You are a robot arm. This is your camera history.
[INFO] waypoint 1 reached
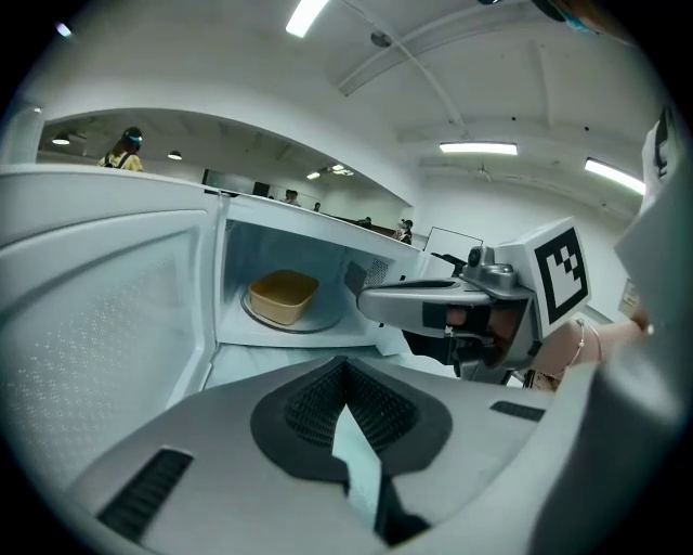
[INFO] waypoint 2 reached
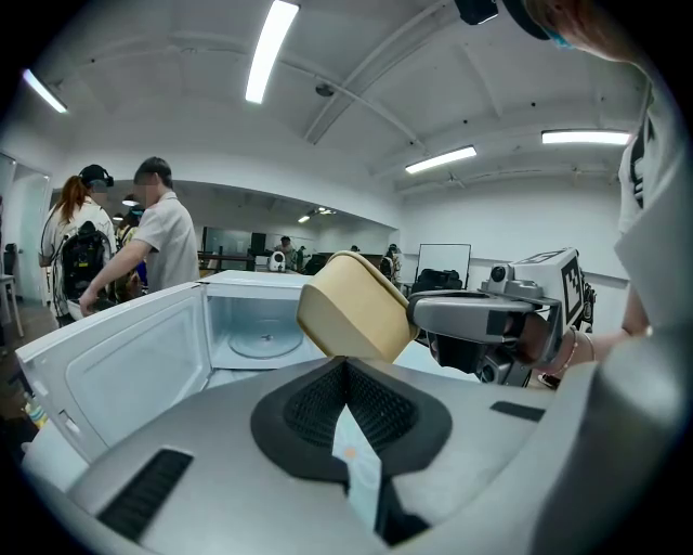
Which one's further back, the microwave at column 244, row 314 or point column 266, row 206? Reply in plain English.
Of the pair the microwave at column 244, row 314 and point column 266, row 206, the one farther out is point column 266, row 206.
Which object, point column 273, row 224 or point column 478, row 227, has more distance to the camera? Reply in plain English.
Given point column 273, row 224 and point column 478, row 227, the farther one from the lens is point column 273, row 224.
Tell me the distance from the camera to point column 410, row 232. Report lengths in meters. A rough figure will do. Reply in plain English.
Along the camera's viewing axis, point column 410, row 232 is 4.0 m out.
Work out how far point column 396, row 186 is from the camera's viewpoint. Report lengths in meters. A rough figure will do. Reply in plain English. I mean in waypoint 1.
From the lens, point column 396, row 186 is about 3.3 m away.
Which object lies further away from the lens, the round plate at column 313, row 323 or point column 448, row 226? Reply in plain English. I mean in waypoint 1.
Of the round plate at column 313, row 323 and point column 448, row 226, the more remote from the camera is point column 448, row 226.
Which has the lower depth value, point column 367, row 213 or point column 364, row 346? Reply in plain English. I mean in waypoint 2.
Of point column 367, row 213 and point column 364, row 346, the lower depth value goes to point column 364, row 346.
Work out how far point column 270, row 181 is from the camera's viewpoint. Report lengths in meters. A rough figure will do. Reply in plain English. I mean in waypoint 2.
Point column 270, row 181 sits 2.4 m from the camera.
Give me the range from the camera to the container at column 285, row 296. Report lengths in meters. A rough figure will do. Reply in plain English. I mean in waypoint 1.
The estimated depth of the container at column 285, row 296 from the camera is 0.4 m.
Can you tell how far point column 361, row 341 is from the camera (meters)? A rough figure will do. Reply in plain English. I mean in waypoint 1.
The camera's distance to point column 361, row 341 comes out to 0.3 m.
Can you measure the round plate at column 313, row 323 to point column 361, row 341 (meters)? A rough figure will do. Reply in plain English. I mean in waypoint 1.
The actual distance between the round plate at column 313, row 323 and point column 361, row 341 is close to 0.1 m.
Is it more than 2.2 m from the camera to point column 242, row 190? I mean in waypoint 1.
Yes.
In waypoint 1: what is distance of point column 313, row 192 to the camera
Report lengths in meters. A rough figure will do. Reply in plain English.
Looking through the camera, point column 313, row 192 is about 5.6 m away.
